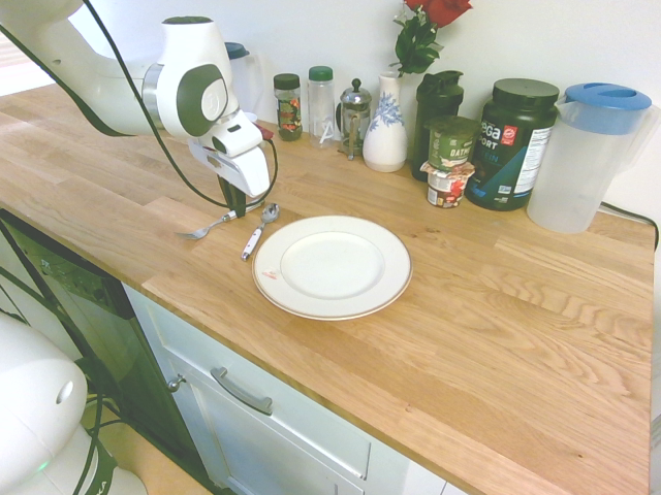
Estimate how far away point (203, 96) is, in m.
0.517
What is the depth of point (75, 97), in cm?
50.7
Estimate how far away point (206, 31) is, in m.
0.542
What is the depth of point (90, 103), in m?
0.514
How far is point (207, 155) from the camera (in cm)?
71.3
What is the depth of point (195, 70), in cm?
51.3
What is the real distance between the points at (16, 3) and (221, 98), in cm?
24.6
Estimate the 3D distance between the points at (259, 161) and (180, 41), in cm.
19.3
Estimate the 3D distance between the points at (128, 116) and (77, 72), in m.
0.068
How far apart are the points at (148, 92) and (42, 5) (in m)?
0.167
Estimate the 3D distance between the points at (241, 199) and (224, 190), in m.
0.037
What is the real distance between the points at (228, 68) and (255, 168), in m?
0.148
